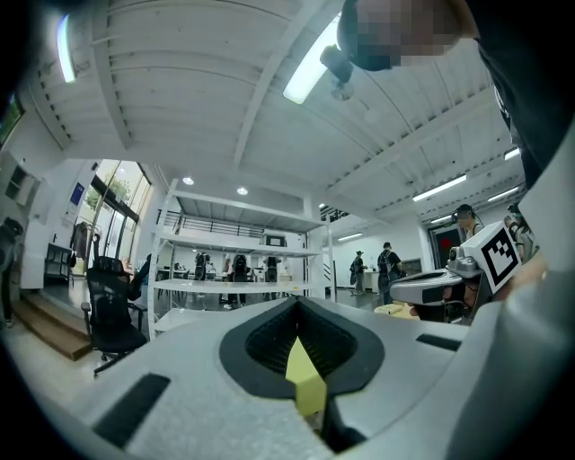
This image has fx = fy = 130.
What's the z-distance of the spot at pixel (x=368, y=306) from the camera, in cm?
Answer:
289.3 cm.
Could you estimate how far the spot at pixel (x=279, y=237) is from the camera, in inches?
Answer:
It's about 65.1 in away.
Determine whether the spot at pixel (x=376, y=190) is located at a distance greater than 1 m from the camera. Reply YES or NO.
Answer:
YES.
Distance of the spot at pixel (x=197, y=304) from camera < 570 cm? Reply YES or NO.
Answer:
YES.
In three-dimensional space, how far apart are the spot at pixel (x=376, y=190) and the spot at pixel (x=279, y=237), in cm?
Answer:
Around 255.0 cm, point to point.
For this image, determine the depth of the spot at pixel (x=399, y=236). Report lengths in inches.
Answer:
The camera is 158.5 in from the spot at pixel (x=399, y=236).
